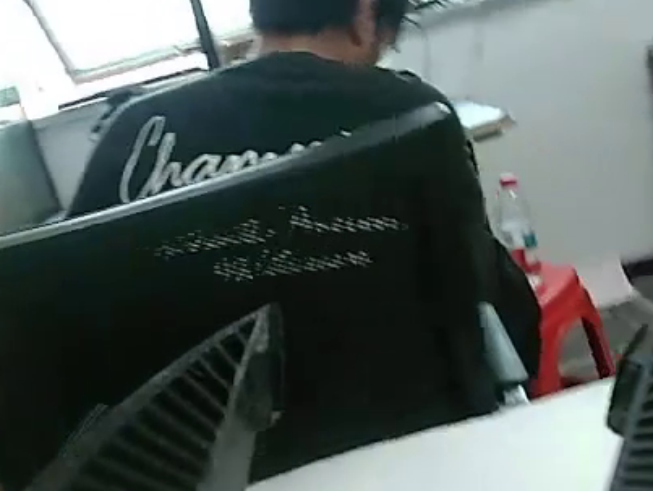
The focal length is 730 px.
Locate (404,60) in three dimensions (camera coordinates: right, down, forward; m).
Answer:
(0.215, -0.510, 2.024)

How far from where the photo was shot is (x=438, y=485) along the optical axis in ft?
1.384

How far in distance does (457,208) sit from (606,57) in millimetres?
1716

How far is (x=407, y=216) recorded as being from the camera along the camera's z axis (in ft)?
1.631

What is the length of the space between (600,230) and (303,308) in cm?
178.5

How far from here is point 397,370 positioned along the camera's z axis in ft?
1.847

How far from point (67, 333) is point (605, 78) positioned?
1848 millimetres

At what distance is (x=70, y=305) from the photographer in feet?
1.646

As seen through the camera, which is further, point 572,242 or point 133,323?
point 572,242

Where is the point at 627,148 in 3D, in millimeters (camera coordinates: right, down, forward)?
(847, -273, 2060)

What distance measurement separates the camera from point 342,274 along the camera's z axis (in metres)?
0.513

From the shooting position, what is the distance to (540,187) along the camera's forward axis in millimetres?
2088

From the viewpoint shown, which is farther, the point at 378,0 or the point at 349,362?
the point at 378,0

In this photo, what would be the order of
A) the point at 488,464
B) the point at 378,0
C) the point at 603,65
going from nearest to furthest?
the point at 488,464, the point at 378,0, the point at 603,65

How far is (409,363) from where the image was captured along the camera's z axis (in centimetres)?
56.2

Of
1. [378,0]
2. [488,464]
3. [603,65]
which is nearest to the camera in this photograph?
[488,464]

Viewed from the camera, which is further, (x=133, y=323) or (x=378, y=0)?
(x=378, y=0)

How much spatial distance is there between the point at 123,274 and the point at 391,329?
0.196 m

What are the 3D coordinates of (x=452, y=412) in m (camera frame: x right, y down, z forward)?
(0.100, 0.132, 0.583)

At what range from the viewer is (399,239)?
0.506m

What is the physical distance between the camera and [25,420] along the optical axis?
581 millimetres

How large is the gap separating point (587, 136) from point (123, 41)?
4.448 feet

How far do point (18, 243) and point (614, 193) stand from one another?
1913 mm
